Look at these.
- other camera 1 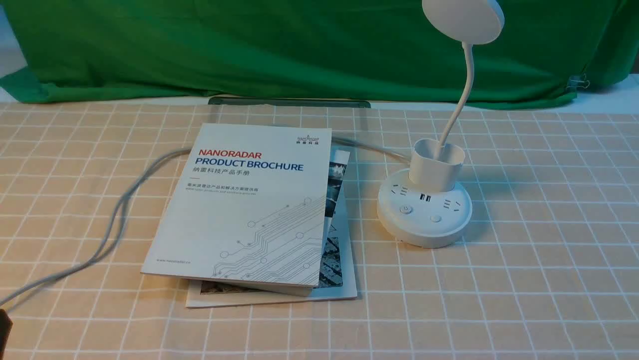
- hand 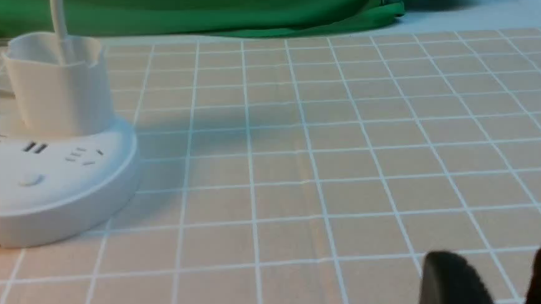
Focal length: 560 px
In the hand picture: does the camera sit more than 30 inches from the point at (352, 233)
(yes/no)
No
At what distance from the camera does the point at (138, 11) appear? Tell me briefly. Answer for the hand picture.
Estimated at 25.0 inches.
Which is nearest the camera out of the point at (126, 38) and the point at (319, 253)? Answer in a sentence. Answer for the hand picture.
The point at (319, 253) sits closer.
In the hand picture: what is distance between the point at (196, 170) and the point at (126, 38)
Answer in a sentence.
It's about 10.6 inches.
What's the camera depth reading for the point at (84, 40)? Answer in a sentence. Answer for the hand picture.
That's 16.1 inches.
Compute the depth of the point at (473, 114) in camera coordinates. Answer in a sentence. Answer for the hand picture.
I'd estimate 19.3 inches.
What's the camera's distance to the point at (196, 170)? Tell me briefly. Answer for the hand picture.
Roughly 16.9 inches.
